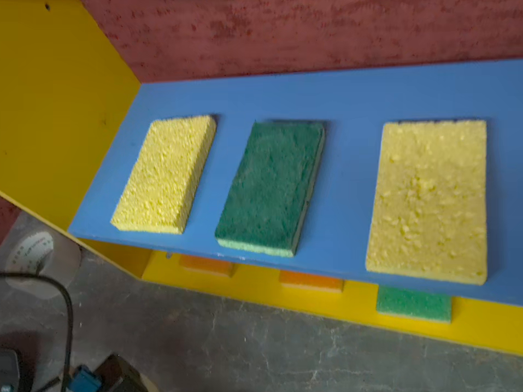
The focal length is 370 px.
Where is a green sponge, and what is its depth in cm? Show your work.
Location: (270, 186)
Endpoints: (252, 251), (290, 120)
Apparent span = √((290 − 252)² + (251 − 120)²) = 136 px
Real span ≈ 11.9 cm
Distance = focal length × real span / apparent span = 370 × 11.9 / 136 = 32.4 cm
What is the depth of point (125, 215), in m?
0.354
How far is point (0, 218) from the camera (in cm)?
69.9
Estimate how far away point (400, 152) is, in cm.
29.0
